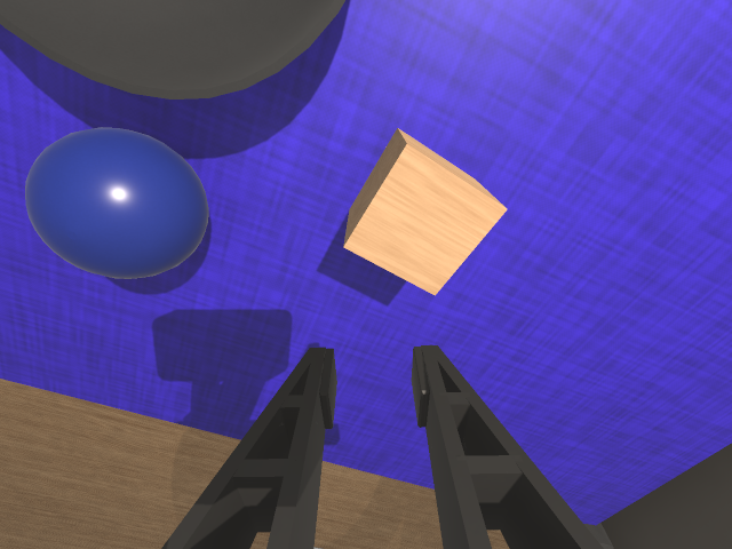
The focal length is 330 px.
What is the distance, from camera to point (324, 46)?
14.9 centimetres

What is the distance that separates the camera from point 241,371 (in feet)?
0.828

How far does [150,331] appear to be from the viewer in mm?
233

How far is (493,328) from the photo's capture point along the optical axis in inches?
9.03

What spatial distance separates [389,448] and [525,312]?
17.6cm

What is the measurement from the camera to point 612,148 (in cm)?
16.9

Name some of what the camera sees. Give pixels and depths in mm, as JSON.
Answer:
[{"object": "block", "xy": [419, 214], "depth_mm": 137}, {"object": "ball", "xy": [116, 203], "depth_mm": 124}]

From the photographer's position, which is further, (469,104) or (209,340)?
(209,340)

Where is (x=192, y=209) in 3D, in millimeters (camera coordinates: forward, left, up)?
(147, 77, 29)

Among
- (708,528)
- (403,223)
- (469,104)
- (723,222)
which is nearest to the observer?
(403,223)

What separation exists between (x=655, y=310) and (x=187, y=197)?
0.287 metres

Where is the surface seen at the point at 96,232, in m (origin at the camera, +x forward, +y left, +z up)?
(0.124, 0.101, 0.016)

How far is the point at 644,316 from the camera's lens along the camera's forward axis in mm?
223

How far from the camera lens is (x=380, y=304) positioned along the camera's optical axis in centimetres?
22.0

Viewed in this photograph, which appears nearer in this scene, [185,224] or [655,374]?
[185,224]

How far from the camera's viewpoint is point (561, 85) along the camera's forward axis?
156 millimetres

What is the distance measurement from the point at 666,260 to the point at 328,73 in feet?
0.729

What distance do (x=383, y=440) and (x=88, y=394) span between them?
0.247 metres
